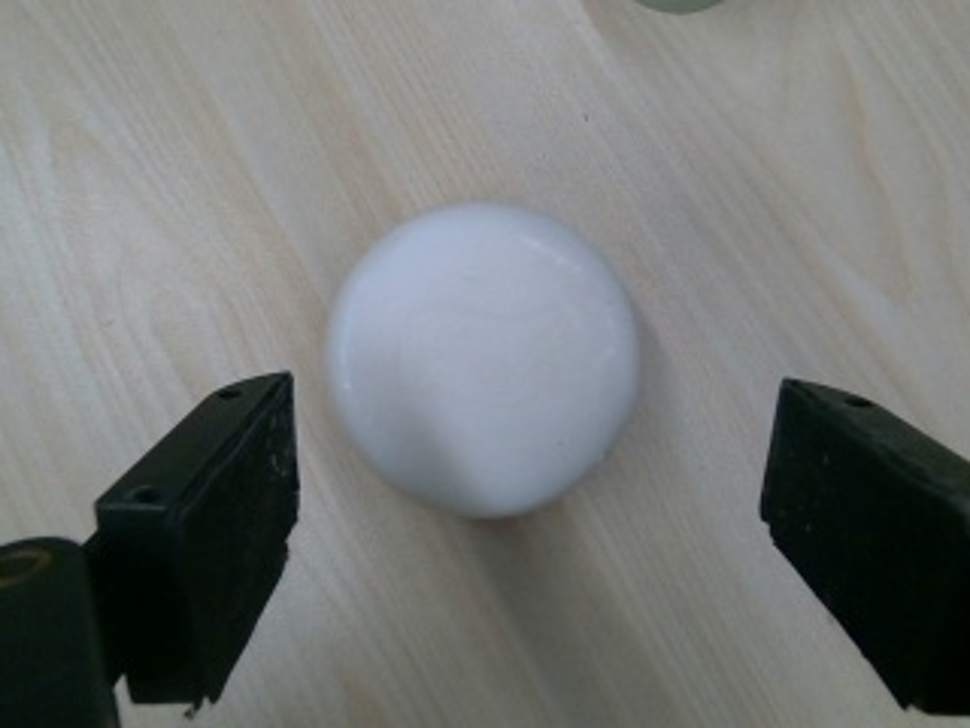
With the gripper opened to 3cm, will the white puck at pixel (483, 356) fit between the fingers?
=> no
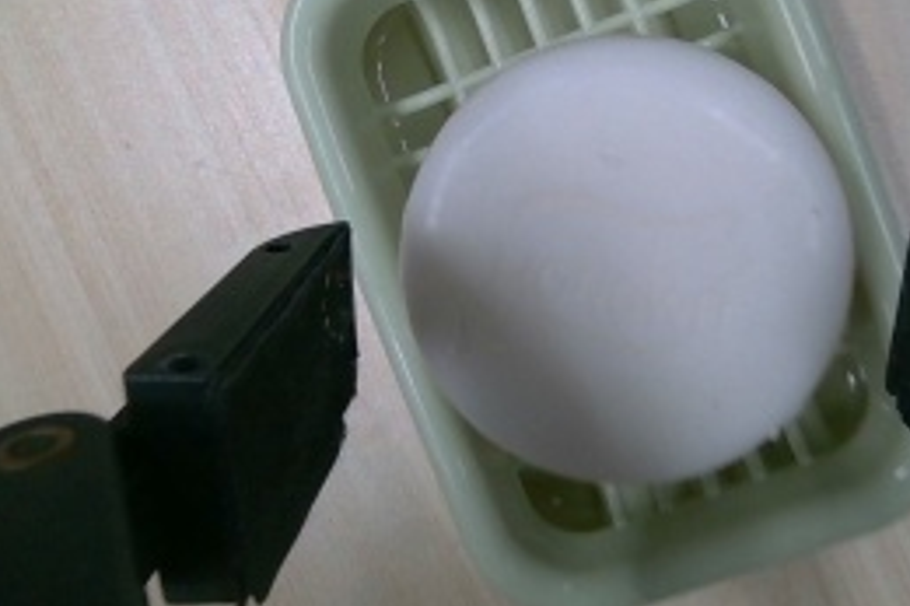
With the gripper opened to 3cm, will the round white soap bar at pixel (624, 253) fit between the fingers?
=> no
